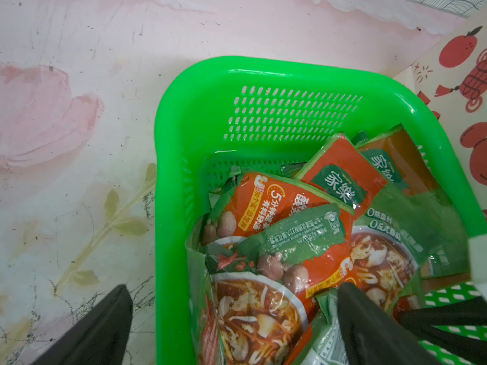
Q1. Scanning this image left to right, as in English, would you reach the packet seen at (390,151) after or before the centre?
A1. After

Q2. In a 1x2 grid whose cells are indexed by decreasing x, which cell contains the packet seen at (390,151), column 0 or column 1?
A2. Column 0

